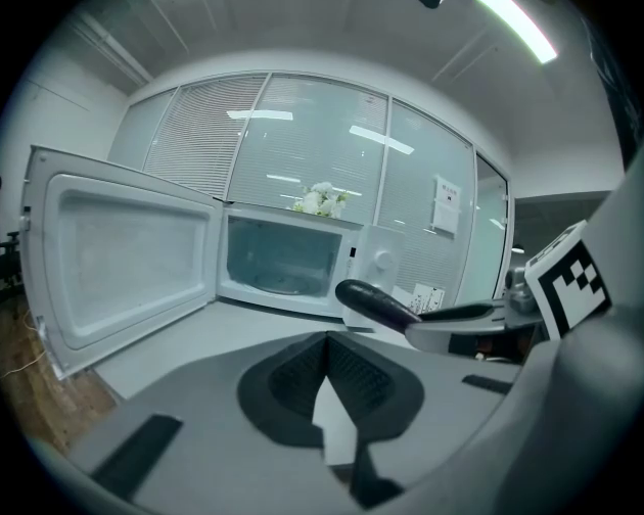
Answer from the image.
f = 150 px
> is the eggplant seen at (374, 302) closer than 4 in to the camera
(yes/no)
No.
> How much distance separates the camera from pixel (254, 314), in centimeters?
Approx. 34.1 cm.
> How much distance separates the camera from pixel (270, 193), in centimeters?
Approx. 97.8 cm.
